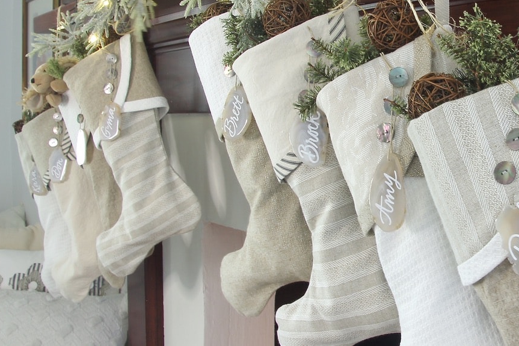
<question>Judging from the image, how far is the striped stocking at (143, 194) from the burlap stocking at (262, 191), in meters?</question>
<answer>About 0.40 m.</answer>
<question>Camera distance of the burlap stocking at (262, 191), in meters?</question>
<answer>1.35 m from the camera.</answer>
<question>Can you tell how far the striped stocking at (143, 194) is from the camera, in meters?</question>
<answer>Approximately 1.67 m.</answer>
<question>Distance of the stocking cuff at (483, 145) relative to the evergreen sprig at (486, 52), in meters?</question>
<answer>Approximately 0.11 m.</answer>
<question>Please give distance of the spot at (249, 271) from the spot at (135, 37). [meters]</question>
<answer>It's about 0.57 m.</answer>
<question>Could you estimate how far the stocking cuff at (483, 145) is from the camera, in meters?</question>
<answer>I'd estimate 1.00 m.</answer>
